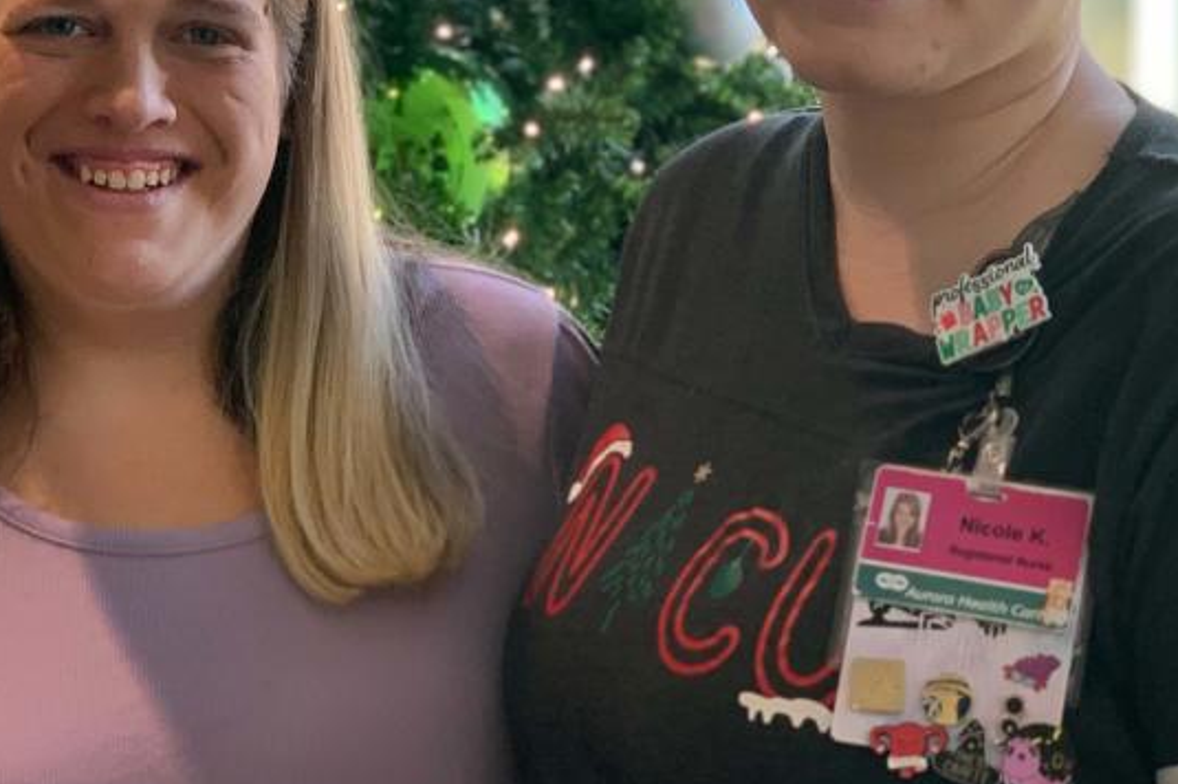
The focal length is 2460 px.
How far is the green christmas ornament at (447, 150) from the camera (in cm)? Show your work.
Edge pixels: (436, 70), (437, 226)
Actual size ≈ 15.9 cm
Size in the image = sqrt((437 - 436)^2 + (226 - 70)^2) = 156 px
Depth = focal length * actual size / size in the image = 2460 * 15.9 / 156 = 250.7 cm
